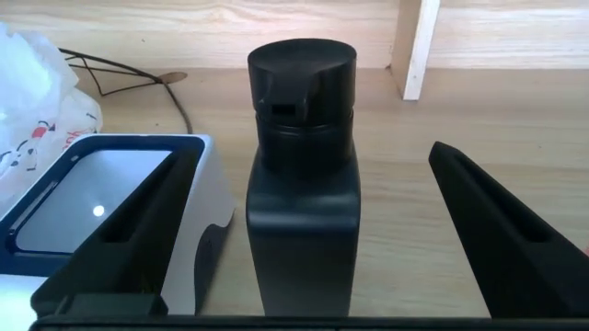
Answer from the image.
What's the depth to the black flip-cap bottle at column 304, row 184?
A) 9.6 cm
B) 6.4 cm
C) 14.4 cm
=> A) 9.6 cm
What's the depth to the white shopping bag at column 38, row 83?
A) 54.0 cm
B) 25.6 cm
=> B) 25.6 cm
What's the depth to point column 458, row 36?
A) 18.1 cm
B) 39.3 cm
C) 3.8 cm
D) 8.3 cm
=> B) 39.3 cm
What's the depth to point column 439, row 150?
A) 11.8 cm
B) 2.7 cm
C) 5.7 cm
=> A) 11.8 cm
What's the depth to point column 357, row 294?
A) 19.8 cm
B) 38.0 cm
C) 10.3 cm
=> A) 19.8 cm
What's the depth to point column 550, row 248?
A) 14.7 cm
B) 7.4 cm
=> B) 7.4 cm
